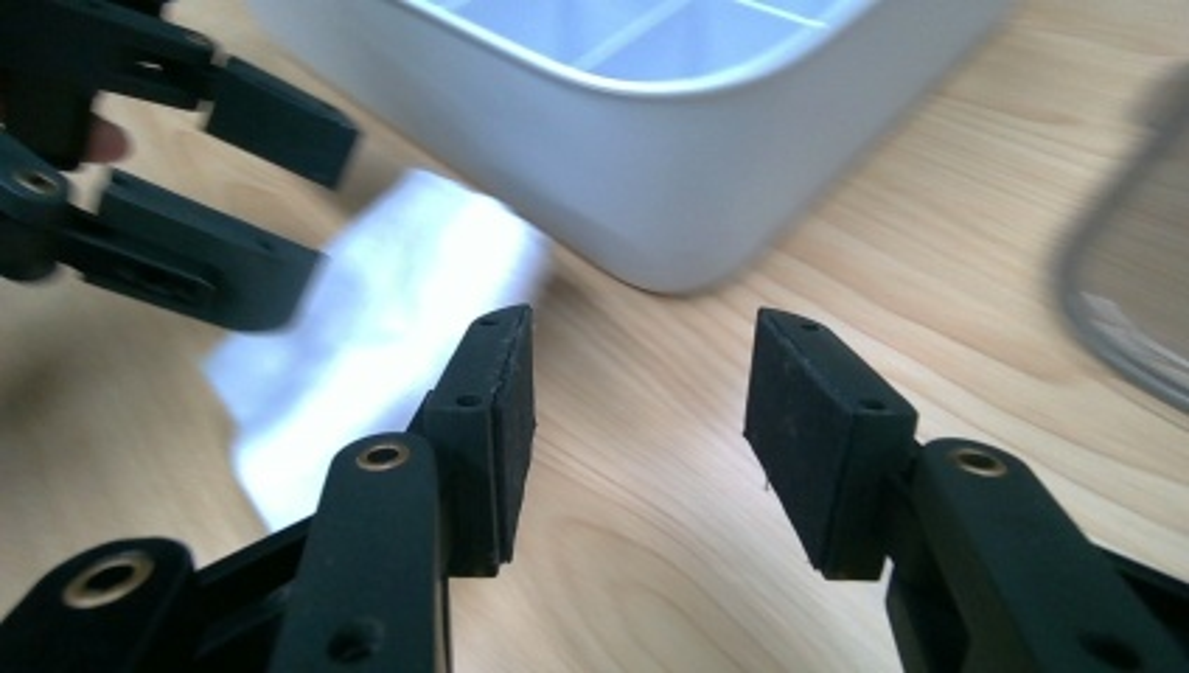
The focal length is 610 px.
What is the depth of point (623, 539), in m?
0.154
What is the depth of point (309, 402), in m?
0.181
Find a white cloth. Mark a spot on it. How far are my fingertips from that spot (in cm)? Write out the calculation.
Where the fingertips would meet: pixel (641, 371), depth ≈ 11.2 cm
White cloth: pixel (438, 259), depth ≈ 18.9 cm
Forward = object depth - fingertip depth = 18.9 - 11.2 = 7.7 cm
Right of the fingertips ≈ -5.7 cm
Down from the fingertips ≈ -3.0 cm
Total distance = √(forward² + right² + down²) = √(7.7² + (-5.7)² + (-3.0)²) = 10.0 cm
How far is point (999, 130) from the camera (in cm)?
21.6
